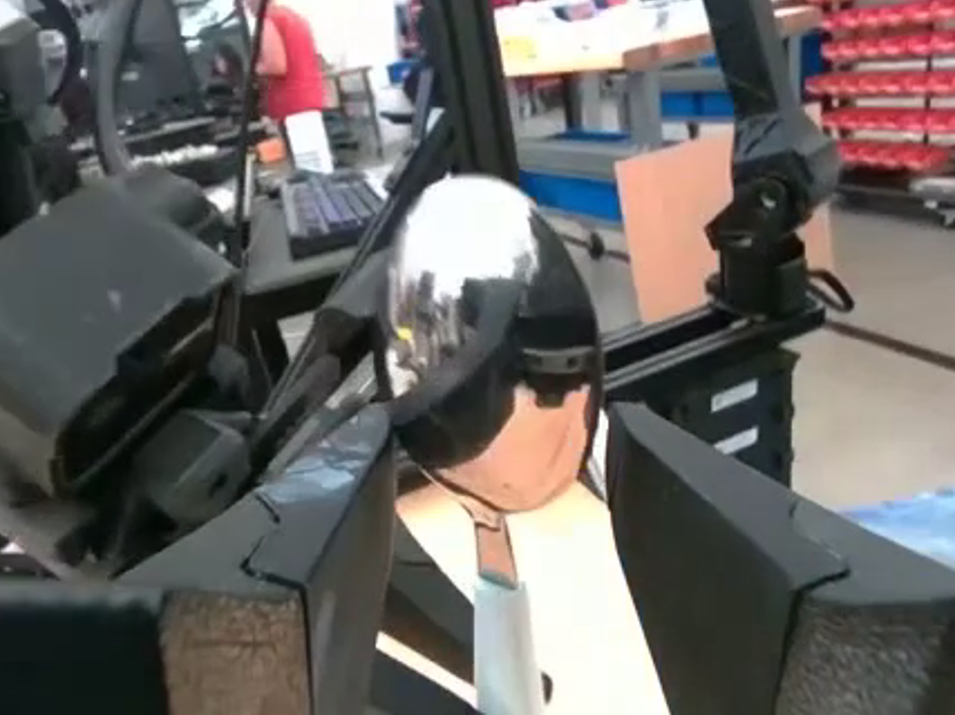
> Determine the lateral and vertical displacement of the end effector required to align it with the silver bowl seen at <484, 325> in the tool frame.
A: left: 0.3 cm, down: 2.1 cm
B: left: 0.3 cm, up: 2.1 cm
B
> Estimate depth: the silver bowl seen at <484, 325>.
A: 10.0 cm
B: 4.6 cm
A
